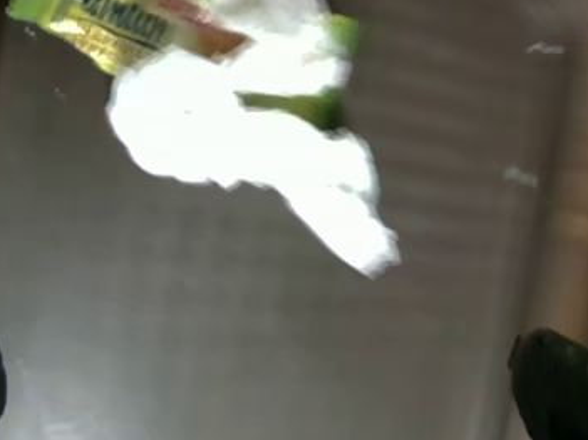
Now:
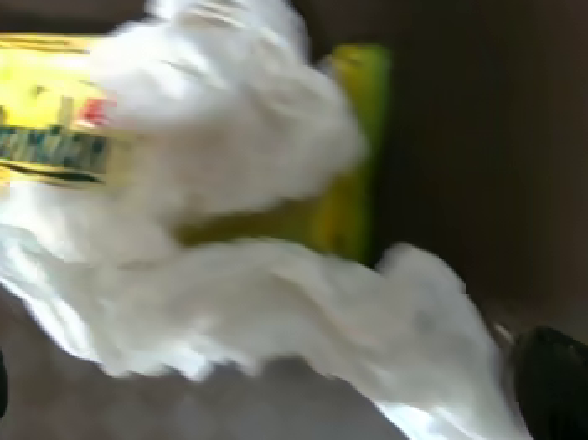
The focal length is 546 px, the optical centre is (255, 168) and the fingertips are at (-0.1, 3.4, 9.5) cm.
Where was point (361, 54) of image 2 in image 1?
[343, 19]
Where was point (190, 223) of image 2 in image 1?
[245, 94]
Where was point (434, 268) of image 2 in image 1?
[358, 142]
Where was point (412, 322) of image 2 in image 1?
[343, 166]
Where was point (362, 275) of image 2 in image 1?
[325, 137]
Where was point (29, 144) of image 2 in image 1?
[114, 12]
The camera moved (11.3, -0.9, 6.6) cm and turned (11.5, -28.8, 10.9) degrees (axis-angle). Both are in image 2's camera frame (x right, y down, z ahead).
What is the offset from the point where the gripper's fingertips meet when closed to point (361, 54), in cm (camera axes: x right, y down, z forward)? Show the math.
Match in image 1: (343, 19)
Lens distortion: small
Without the rotation = (343, 19) rotated by (-11.5, 28.8, -10.9) degrees = (639, 67)
Disparity in x = 639 - 361 = 278 px
Pixels from centre = 639 - 255 = 384 px
Depth = (focal length * move right - pixels from centre * move ahead) / disparity = (546 * 11.3 - 384 * 6.6) / 278 = (6169.8 - 2534.4) / 278 = 3635.4 / 278 = 13.1 cm
Right of the camera = (x - centre x) * depth / focal length = (361 - 255) * 13.1 / 546 = 2.5 cm
Down from the camera = (y - centre y) * depth / focal length = (54 - 168) * 13.1 / 546 = -2.7 cm
Offset = (right, down, depth) - fingertips = (2.5, -2.7, 13.1) - (-0.1, 3.4, 9.5) = (2.6, -6.1, 3.6) cm
Between the fingers? no
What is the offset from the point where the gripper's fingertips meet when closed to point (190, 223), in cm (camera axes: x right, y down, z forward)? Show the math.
Match in image 1: (245, 94)
Lens distortion: small
Without the rotation = (245, 94) rotated by (-11.5, 28.8, -10.9) degrees = (535, 178)
Disparity in x = 535 - 190 = 345 px
Pixels from centre = 535 - 255 = 280 px
Depth = (focal length * move right - pixels from centre * move ahead) / disparity = (546 * 11.3 - 280 * 6.6) / 345 = (6169.8 - 1848) / 345 = 4321.8 / 345 = 12.5 cm
Right of the camera = (x - centre x) * depth / focal length = (190 - 255) * 12.5 / 546 = -1.5 cm
Down from the camera = (y - centre y) * depth / focal length = (223 - 168) * 12.5 / 546 = 1.3 cm
Offset = (right, down, depth) - fingertips = (-1.5, 1.3, 12.5) - (-0.1, 3.4, 9.5) = (-1.4, -2.1, 3.0) cm
Between the fingers? no
